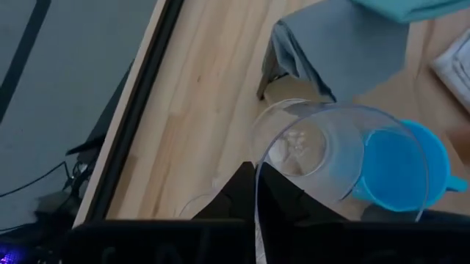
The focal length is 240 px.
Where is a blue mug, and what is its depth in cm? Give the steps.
Position in the image: (393, 185)
Endpoints: (383, 130), (418, 209)
Size in pixels = sqrt((418 - 383)**2 + (209 - 130)**2) = 86 px
Actual size ~ 7.6 cm
Depth = focal length * actual size / size in pixels = 240 * 7.6 / 86 = 21.2 cm
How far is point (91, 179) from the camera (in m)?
0.34
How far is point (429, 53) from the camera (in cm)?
37.1
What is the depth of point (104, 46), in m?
1.29
